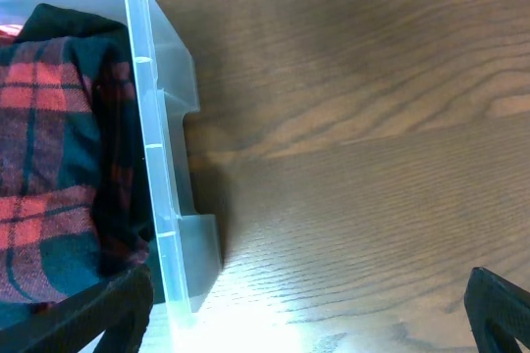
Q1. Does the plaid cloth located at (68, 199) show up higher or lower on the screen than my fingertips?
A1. higher

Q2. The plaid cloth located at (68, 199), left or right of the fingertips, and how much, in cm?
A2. 11.9 left

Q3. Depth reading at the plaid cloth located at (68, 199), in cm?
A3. 15.5

